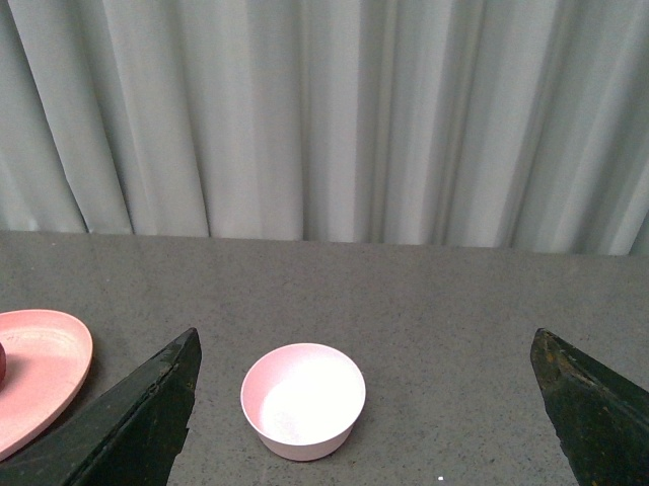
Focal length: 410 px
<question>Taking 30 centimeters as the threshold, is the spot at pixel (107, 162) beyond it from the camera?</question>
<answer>yes</answer>
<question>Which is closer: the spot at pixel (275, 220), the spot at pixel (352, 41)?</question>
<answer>That would be the spot at pixel (352, 41).</answer>
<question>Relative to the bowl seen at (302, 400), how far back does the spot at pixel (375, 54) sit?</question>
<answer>Estimated 16.6 centimeters.</answer>
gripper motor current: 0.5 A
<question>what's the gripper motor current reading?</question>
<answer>The gripper motor current is 0.5 A.</answer>
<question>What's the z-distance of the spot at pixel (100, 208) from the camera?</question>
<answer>I'd say 72.6 centimeters.</answer>
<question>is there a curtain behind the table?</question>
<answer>yes, a grey one</answer>
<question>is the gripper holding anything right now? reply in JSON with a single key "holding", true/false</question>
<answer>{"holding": false}</answer>
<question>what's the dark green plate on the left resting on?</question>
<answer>plate is pink, it's on the dark grey tabletop</answer>
